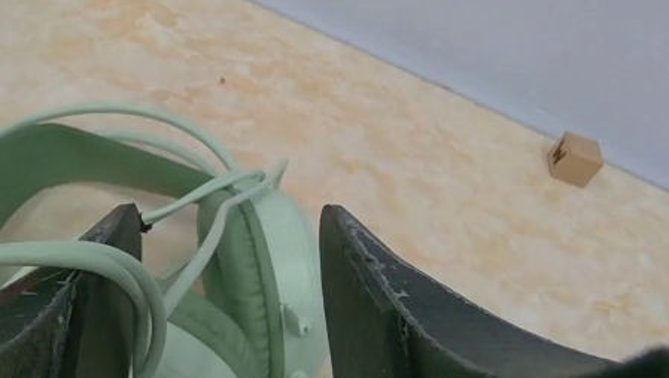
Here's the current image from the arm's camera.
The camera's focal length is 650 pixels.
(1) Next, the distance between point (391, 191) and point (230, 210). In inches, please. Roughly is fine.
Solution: 8 inches
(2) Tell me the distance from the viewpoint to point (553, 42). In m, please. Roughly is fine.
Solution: 0.59 meters
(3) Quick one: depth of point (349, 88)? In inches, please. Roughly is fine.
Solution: 22 inches
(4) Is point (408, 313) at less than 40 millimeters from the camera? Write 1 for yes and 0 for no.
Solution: 0
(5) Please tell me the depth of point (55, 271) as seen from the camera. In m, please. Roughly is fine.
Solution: 0.10 meters
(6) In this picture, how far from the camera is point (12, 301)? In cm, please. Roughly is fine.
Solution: 9 centimeters
